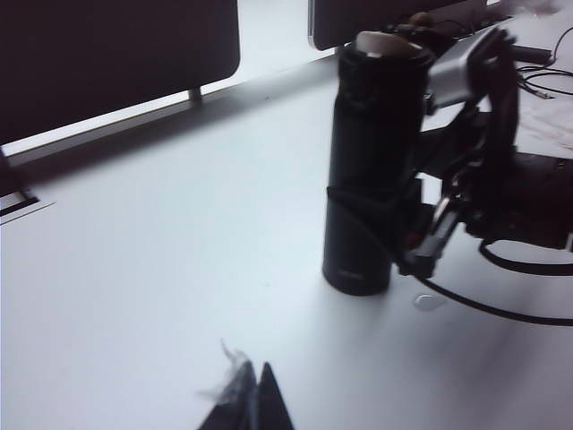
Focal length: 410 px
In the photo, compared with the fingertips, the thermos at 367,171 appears higher.
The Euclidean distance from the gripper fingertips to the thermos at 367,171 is 21.9 cm.
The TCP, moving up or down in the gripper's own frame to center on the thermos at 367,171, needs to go 3.5 cm down.
